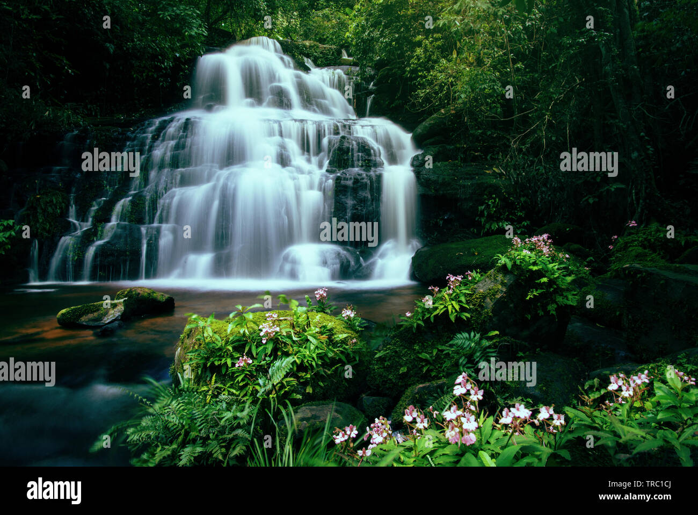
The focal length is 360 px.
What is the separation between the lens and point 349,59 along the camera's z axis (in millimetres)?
25547

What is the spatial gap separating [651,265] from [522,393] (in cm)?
340

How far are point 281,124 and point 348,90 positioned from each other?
4.45 meters

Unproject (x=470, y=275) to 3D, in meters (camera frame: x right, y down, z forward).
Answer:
(1.54, 0.23, 4.58)

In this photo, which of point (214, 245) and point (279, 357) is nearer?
point (279, 357)

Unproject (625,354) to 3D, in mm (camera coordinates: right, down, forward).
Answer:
(3317, 1164, 4336)

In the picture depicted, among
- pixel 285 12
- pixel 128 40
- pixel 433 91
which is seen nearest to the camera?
pixel 433 91

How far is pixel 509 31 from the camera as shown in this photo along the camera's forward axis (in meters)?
10.3

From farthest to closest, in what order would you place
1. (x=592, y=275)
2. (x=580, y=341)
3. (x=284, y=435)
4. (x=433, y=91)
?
(x=433, y=91) → (x=592, y=275) → (x=580, y=341) → (x=284, y=435)

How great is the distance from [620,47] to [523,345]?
9530 millimetres

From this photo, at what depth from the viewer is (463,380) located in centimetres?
230

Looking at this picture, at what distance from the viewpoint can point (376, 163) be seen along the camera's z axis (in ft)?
44.6

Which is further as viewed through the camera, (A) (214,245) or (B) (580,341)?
(A) (214,245)

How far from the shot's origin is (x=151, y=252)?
35.0 ft

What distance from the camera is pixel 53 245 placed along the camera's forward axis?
10477 millimetres

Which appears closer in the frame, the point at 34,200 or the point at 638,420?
the point at 638,420

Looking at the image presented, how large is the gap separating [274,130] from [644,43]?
12213mm

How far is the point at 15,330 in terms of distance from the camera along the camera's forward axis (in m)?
6.10

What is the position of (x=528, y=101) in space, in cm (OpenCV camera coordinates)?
(590, -514, 1189)

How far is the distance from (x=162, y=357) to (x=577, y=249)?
28.3 feet

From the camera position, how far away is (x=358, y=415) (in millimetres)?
3148

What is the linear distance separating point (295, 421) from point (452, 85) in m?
13.8

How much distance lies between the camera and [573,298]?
12.7 feet
